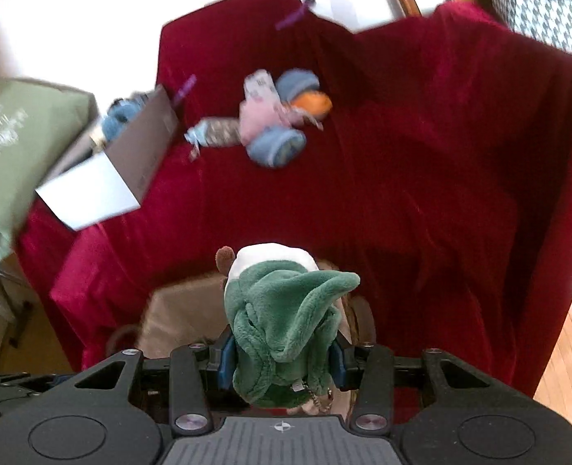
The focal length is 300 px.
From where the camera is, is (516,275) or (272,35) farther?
(272,35)

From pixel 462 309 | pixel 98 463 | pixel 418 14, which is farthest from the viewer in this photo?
pixel 418 14

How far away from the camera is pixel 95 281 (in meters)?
0.367

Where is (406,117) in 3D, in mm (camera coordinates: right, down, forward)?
(186, -180, 427)

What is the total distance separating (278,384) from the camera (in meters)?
0.104

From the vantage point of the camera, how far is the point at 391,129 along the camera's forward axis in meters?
0.412

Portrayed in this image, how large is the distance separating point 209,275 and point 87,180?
27.7 centimetres

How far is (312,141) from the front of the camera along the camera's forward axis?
44.3 centimetres

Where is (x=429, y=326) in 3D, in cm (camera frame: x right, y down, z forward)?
(13.0, 8.2, 24.5)

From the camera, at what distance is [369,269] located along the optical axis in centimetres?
29.2

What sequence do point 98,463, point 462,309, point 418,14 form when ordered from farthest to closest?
point 418,14 → point 462,309 → point 98,463

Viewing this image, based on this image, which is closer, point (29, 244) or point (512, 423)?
point (512, 423)

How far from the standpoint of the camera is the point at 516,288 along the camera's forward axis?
0.252m

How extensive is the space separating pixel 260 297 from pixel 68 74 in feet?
2.571

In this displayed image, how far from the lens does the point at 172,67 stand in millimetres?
548

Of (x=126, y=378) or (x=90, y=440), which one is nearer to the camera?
(x=90, y=440)

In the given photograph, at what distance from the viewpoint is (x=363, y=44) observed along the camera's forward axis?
486 millimetres

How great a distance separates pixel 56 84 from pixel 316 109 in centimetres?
64.3

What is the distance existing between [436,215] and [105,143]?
55.4cm

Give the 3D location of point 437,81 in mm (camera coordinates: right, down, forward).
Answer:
(251, -255, 423)

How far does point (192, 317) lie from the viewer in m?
0.346

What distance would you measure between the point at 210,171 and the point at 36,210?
33.6 cm

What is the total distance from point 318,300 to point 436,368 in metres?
0.043
